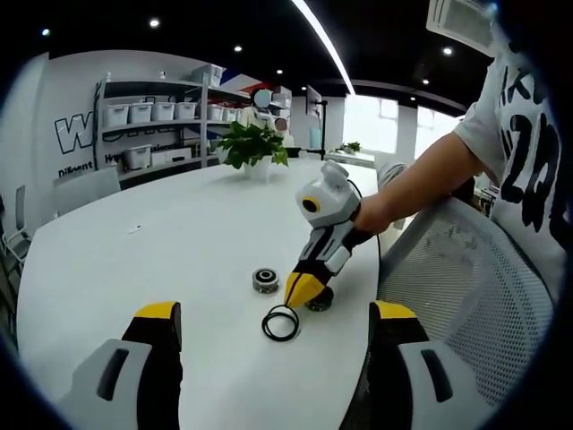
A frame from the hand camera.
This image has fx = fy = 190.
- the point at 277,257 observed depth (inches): 14.2
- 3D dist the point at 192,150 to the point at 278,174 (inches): 82.8
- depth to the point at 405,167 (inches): 38.8
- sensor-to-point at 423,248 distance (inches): 10.4
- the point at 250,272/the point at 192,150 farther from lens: point at 192,150
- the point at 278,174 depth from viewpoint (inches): 43.3
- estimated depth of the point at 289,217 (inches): 21.2
